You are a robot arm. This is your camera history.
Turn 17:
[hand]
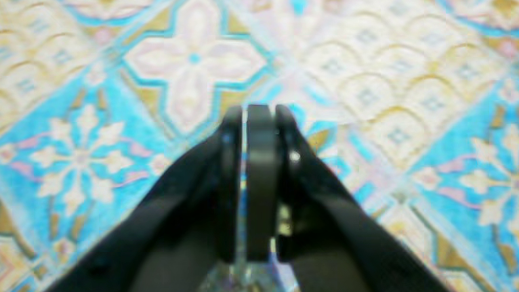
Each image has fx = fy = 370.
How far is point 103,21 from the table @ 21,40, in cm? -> 5.5 cm.
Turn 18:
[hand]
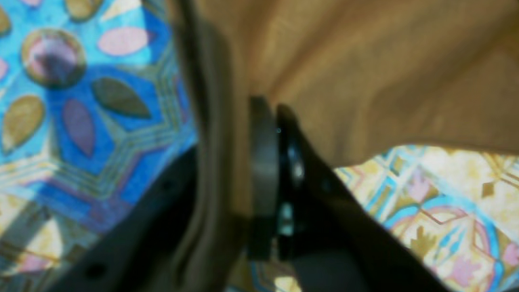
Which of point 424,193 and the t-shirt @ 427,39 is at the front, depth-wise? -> The t-shirt @ 427,39.
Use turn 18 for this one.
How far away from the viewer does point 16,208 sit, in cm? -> 11.8 cm.
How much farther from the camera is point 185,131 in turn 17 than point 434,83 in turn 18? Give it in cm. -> 7.8 cm.
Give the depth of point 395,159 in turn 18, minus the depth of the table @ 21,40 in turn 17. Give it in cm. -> -8.8 cm.
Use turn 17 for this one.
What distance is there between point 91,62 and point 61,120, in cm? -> 4.1 cm.
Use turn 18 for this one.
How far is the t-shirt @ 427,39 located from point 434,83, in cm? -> 1.7 cm.
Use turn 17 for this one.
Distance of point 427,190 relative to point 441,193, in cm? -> 0.8 cm.
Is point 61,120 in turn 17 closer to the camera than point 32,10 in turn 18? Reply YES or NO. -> NO.
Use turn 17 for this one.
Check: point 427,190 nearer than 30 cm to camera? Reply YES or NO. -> YES.
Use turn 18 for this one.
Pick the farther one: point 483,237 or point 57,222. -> Point 483,237.
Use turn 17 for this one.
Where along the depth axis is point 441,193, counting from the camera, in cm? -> 20.5 cm.
